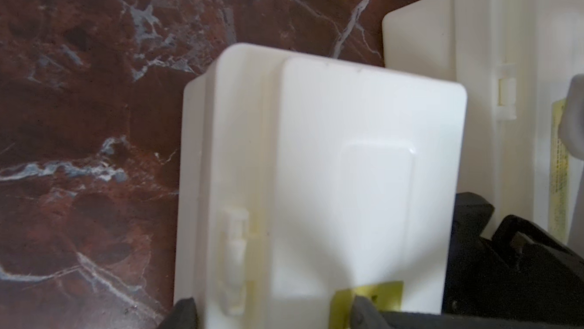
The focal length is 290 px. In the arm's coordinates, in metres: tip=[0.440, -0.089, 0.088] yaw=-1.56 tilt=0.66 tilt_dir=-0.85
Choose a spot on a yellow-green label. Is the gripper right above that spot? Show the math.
Yellow-green label: at (384, 294)
Where the gripper would land: (272, 312)
Error right in the picture: about 0.038 m
Error up in the picture: about 0.001 m
Picture right, in the arm's axes = (cos(yaw), sin(yaw)) = (cos(-1.56), sin(-1.56)) = (0.011, -1.000)
Picture up, in the arm's axes = (-sin(yaw), cos(yaw)) = (1.000, 0.011)
Move = error right * picture right + error up * picture up = 0.038 * (0.011, -1.000) + 0.001 * (1.000, 0.011) = (0.001, -0.038) m
Target = tip + move = (0.440, -0.089) + (0.001, -0.038) = (0.441, -0.127) m
Length of the move = sqrt(0.001^2 + (-0.038)^2) = 0.038 m
Lined up (within 0.02 m)? 0.038 >= 0.02, so no
